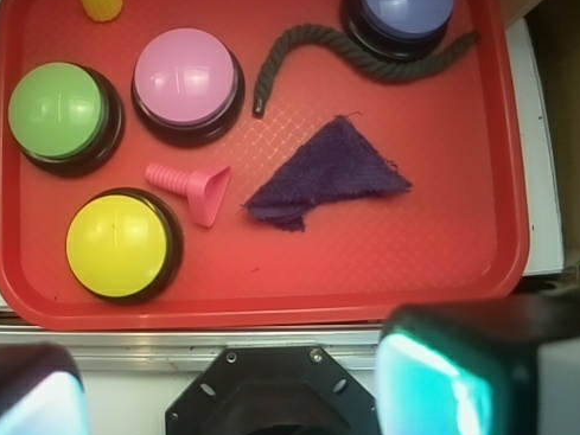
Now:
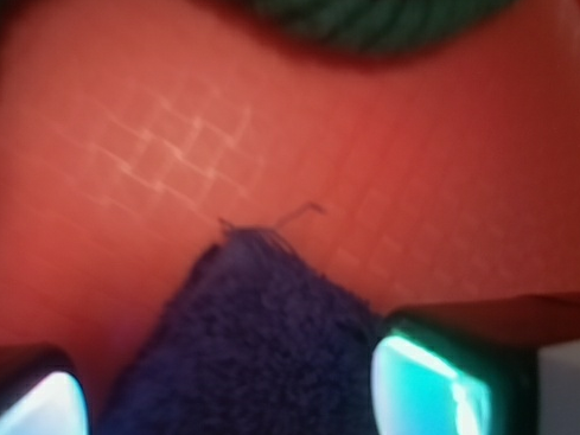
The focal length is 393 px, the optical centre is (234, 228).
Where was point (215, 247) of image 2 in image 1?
[329, 122]
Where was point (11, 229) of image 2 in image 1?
[278, 105]
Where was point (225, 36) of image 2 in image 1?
[343, 68]
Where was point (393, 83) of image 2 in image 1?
[391, 90]
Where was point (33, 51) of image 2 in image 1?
[292, 62]
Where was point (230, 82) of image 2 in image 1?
[342, 81]
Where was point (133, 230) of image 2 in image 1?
[308, 113]
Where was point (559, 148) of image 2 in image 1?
[451, 122]
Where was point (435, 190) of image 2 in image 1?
[399, 124]
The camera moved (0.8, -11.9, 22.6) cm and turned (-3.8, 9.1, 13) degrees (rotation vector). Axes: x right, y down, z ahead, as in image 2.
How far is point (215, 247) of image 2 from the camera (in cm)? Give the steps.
Match in image 1: (329, 122)
Lens distortion: small
Without the rotation = (329, 122) rotated by (3.8, -9.1, -13) degrees = (238, 84)
Parallax in y = 84 - 247 = -163 px
Pixels from centre = 84 - 228 = -144 px
Depth = (focal length × move down - pixels from centre × move ahead) / parallax = (393 × (-11.9) - (-144) × 22.6) / (-163) = (-4676.7 - (-3254.4)) / (-163) = -1422.3 / (-163) = 8.7 cm
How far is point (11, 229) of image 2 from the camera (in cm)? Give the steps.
Match in image 1: (278, 105)
Lens distortion: too large to triangulate
Estimated depth ≈ 8.0 cm
